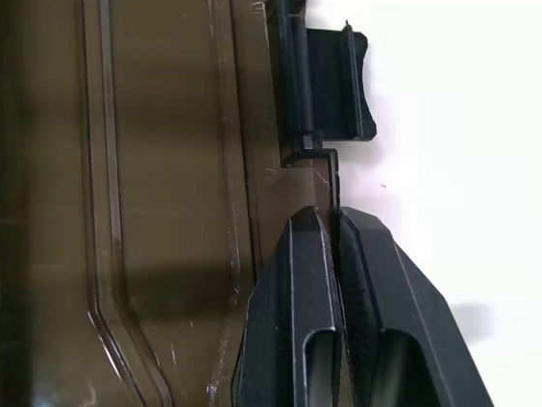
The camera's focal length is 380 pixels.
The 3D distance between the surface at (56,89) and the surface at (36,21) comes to 0.7 inches.
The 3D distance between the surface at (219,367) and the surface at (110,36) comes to 3.6 inches.
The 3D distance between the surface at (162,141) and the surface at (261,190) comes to 1.2 inches.
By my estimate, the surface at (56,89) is 3.7 inches from the camera.
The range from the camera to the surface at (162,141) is 4.0 inches.
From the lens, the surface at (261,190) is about 4.2 inches away.
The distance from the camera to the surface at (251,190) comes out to 4.2 inches.
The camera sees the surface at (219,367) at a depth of 3.8 inches.
